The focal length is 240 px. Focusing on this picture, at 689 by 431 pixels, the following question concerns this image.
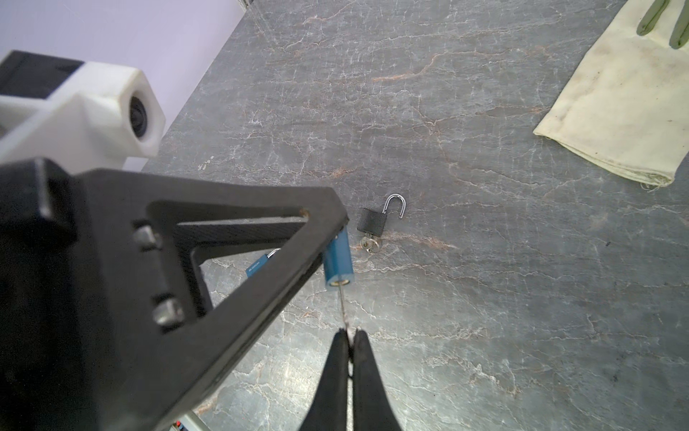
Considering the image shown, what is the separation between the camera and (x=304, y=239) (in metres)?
0.088

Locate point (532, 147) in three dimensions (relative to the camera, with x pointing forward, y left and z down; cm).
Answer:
(29.8, -22.6, -6.8)

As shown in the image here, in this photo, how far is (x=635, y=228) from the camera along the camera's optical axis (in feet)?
0.799

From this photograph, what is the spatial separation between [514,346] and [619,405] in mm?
81

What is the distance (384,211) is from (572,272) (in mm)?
201

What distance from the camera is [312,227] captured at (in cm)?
9.2

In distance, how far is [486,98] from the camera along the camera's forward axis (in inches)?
13.31

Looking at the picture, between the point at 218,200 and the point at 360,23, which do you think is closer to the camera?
the point at 218,200

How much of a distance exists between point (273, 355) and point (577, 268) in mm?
349

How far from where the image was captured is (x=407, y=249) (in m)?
0.297

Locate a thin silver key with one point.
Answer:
[343, 314]

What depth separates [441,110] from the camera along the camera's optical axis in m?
0.351

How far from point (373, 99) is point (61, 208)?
38.6cm

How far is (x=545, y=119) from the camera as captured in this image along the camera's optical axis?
0.973 feet

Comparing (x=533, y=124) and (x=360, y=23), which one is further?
(x=360, y=23)

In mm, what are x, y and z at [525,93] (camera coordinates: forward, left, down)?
(324, -238, -142)

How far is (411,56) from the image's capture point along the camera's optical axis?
0.401m

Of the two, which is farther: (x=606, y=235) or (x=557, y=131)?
(x=557, y=131)
